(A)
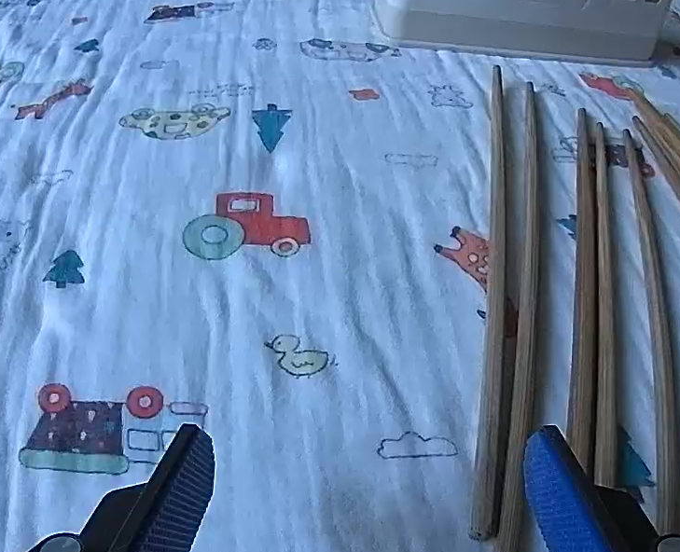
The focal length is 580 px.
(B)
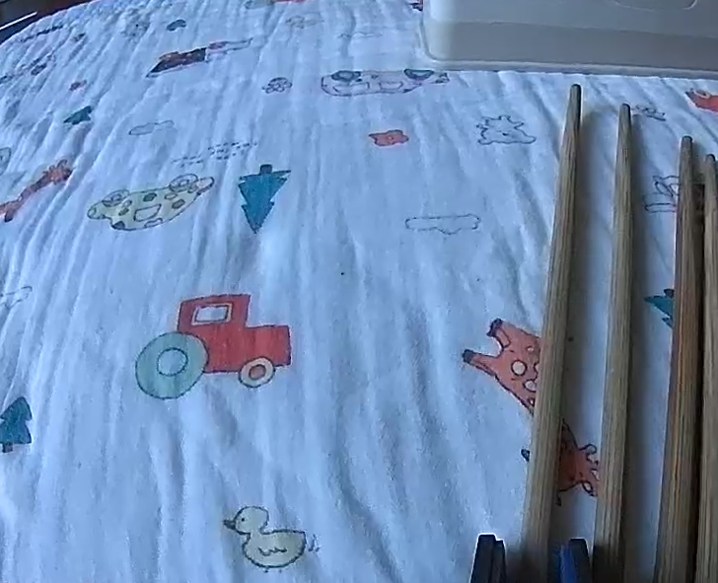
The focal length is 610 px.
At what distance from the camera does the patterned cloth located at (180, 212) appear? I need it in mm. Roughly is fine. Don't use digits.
two hundred ten millimetres
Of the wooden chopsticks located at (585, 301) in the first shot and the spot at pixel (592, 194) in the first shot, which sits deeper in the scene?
the spot at pixel (592, 194) in the first shot
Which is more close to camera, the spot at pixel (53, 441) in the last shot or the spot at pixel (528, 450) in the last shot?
the spot at pixel (528, 450) in the last shot
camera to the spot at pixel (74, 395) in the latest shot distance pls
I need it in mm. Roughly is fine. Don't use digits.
one hundred sixty-three millimetres
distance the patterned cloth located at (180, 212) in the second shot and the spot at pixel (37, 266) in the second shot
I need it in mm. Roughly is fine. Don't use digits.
sixty millimetres
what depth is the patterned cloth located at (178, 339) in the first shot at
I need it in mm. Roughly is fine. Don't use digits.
one hundred seventy-seven millimetres
